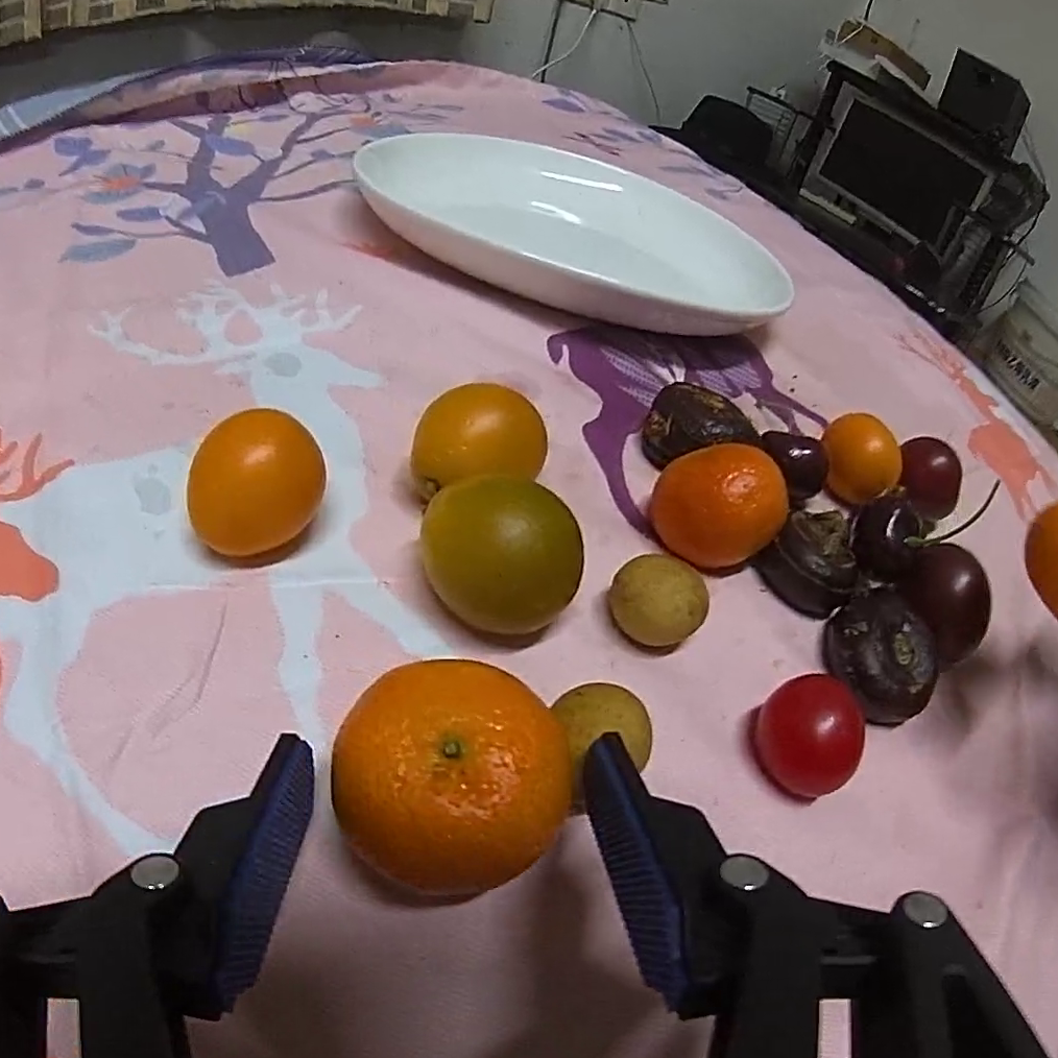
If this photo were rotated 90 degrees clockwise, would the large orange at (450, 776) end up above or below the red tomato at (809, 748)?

Above.

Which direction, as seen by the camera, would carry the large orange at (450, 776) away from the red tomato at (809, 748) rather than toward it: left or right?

Left.

